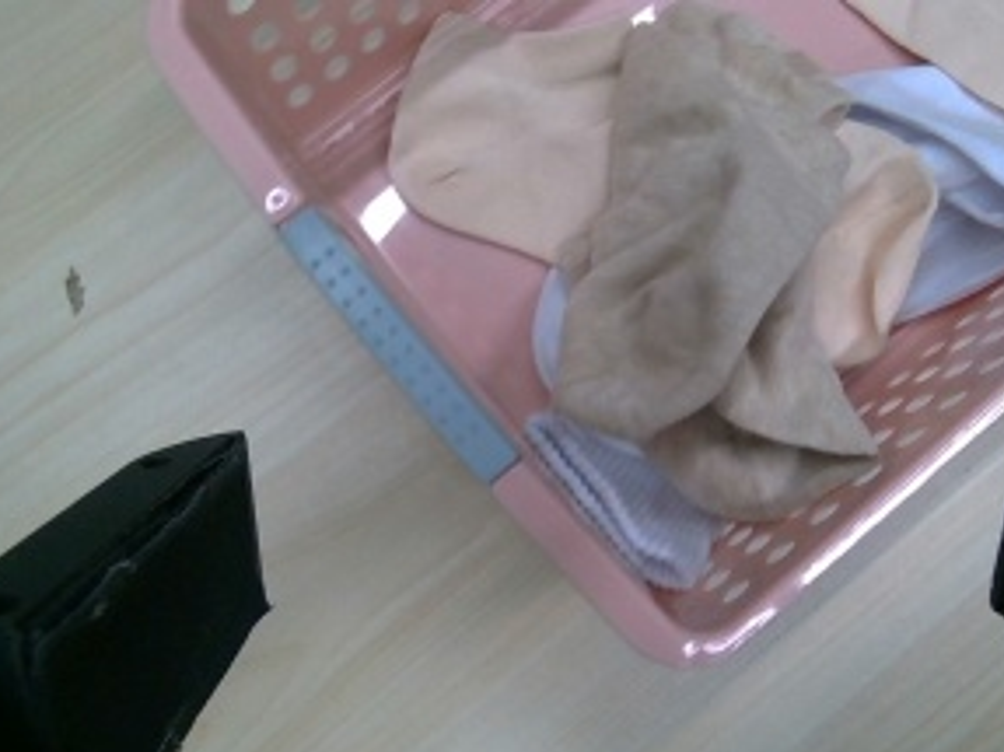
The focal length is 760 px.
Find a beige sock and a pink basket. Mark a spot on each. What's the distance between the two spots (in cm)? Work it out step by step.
Beige sock: at (498, 162), depth ≈ 26.2 cm
Pink basket: at (285, 68), depth ≈ 22.8 cm
Offset across the image ≈ 6.4 cm
Depth offset = 26.2 - 22.8 = 3.4 cm
Distance = sqrt(offset across the image^2 + depth offset^2) = sqrt(6.4^2 + 3.4^2) = 7.2 cm
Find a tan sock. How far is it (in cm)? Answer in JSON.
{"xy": [729, 152], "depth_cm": 22.3}
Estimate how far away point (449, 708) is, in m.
0.26
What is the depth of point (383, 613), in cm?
25.7
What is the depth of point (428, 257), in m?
0.26
